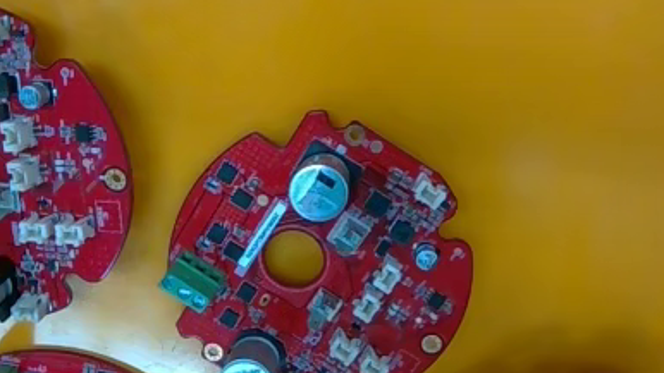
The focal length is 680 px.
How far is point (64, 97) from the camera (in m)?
0.179
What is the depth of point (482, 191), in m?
0.207
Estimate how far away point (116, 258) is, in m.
0.194
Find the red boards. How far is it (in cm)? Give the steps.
Position in the image: (320, 258)
Edges: (181, 314), (448, 217)
Span in the image = sqrt((448 - 181)**2 + (314 - 217)**2) = 284 px
Real span ~ 8.8 cm
Depth = focal length * real span / span in the image = 680 * 8.8 / 284 = 21.1 cm
